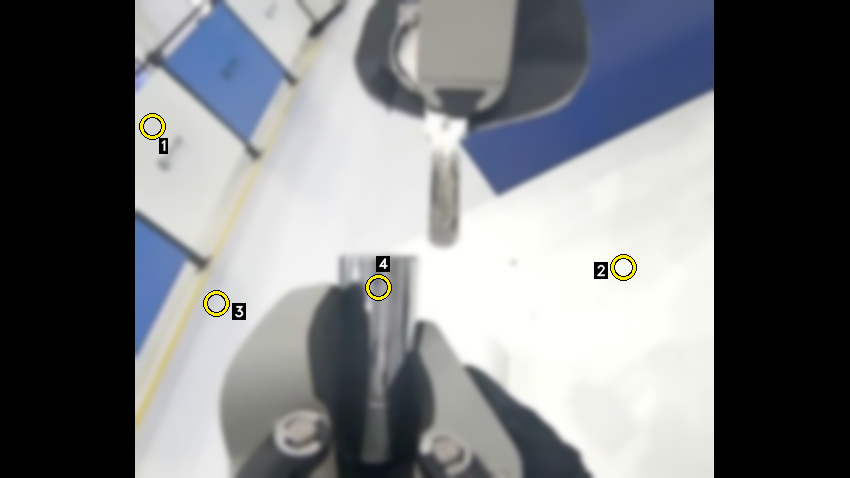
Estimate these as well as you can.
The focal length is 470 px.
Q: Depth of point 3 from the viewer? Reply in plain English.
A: I'd say 2.86 m.
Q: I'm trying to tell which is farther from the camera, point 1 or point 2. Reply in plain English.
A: I'd go with point 1.
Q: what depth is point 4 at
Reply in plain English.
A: 0.11 m from the camera.
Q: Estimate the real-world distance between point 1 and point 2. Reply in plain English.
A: It's about 4.06 m.
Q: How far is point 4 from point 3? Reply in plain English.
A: About 3.08 m, straight-line.
